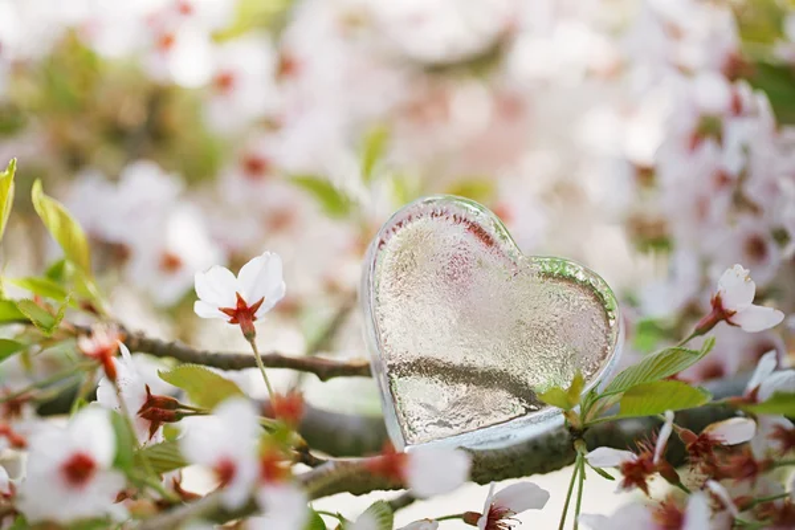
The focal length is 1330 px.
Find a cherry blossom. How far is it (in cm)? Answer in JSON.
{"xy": [72, 472], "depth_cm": 34.4}
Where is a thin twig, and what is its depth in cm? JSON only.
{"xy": [247, 359], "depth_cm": 42.4}
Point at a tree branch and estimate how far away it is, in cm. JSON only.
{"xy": [530, 449], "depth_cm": 42.5}
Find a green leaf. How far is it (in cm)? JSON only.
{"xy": [657, 367], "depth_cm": 39.1}
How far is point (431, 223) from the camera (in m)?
0.412
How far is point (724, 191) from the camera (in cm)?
55.3
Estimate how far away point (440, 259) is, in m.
0.411
